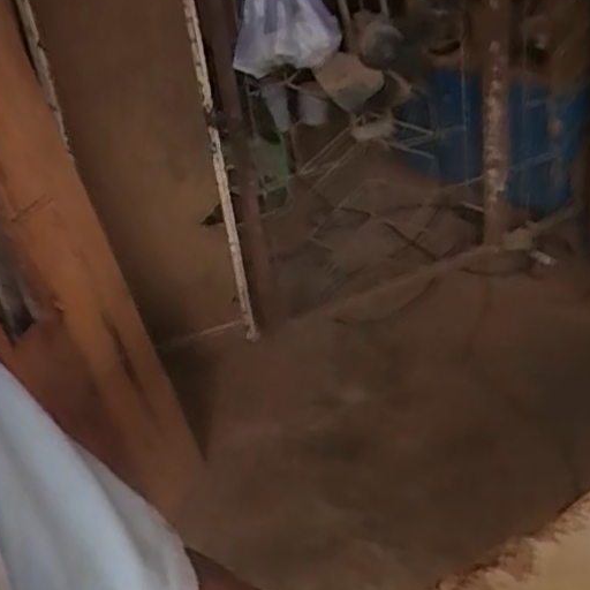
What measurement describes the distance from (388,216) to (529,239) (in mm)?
550

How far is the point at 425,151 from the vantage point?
2.135m

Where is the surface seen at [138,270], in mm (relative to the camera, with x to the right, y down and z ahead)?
(-453, -72, 2091)

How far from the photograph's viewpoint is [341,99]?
1850mm

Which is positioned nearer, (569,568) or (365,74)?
(569,568)

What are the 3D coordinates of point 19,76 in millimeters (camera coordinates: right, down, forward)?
(-554, -438, 1416)

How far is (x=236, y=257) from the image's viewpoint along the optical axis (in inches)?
81.82

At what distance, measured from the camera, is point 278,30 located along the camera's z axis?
1.752 meters

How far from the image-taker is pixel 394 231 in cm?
275.3

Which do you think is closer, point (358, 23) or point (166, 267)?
point (358, 23)

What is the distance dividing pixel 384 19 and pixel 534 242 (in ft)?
3.062

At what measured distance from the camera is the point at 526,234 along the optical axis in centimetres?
237.9

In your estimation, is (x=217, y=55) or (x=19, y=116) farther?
(x=217, y=55)

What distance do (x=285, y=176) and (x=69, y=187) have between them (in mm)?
1376

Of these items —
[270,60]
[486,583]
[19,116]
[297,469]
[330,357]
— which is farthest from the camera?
[330,357]

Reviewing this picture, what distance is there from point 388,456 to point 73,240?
0.999 meters

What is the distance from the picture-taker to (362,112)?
197.5 cm

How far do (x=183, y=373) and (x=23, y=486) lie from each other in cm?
186.3

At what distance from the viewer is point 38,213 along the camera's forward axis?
1.438 metres

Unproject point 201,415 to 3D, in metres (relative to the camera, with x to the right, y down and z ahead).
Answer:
(-0.269, 0.342, 2.088)

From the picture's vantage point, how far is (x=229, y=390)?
2.097 m

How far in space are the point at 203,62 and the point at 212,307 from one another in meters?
0.688

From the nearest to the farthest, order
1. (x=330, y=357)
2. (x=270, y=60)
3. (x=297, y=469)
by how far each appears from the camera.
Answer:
(x=270, y=60) < (x=297, y=469) < (x=330, y=357)
